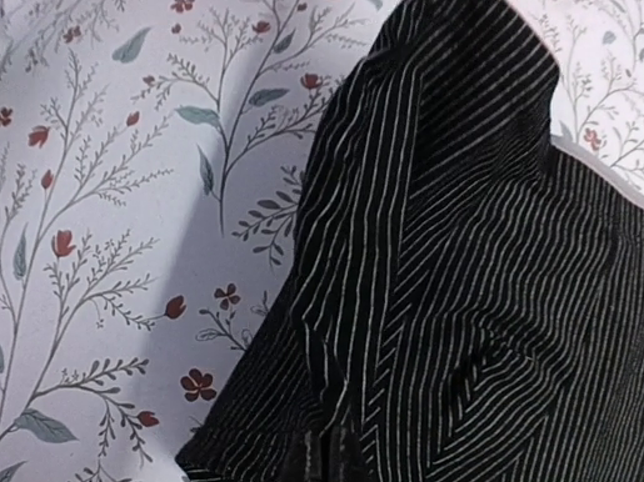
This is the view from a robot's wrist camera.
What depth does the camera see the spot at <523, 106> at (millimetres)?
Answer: 168 mm
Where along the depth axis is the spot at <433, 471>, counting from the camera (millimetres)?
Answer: 176 mm
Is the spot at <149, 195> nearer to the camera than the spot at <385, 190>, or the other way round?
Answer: the spot at <385, 190>
